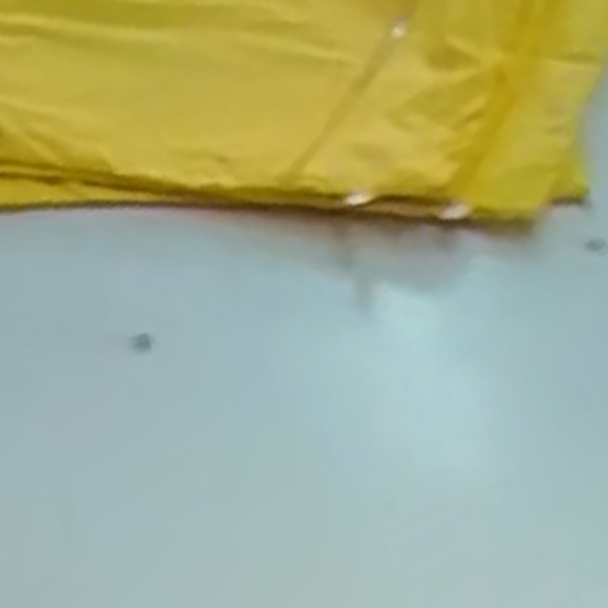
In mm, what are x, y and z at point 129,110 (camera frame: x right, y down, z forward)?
(-98, -109, 800)

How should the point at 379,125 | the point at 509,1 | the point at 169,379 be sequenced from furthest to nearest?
the point at 509,1 > the point at 379,125 > the point at 169,379

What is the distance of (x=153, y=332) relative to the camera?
26.18 inches

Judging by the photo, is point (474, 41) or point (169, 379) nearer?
point (169, 379)

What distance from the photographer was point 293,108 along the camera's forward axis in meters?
0.79

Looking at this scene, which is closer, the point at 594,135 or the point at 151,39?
the point at 594,135

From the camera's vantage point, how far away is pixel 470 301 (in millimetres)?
689

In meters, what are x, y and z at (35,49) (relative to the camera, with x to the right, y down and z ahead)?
(-0.157, -0.149, 0.832)

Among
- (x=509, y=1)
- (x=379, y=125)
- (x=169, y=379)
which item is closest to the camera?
(x=169, y=379)

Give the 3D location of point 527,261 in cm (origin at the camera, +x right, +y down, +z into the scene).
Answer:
(10.7, -2.1, 69.1)

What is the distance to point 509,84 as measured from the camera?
0.77 metres

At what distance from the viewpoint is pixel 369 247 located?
0.68 meters

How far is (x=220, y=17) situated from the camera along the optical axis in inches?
35.23

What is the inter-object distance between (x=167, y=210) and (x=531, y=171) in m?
0.18

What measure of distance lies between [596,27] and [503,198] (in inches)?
6.52

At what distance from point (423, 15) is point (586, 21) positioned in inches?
3.59

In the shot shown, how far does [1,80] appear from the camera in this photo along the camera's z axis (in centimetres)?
79.6

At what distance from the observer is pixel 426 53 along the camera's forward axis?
79.9 cm

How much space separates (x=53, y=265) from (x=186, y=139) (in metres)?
0.13

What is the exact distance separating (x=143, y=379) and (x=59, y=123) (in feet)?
0.59

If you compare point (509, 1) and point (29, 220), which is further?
point (509, 1)

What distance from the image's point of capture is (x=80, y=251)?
0.69 meters

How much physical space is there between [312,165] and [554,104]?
0.438ft
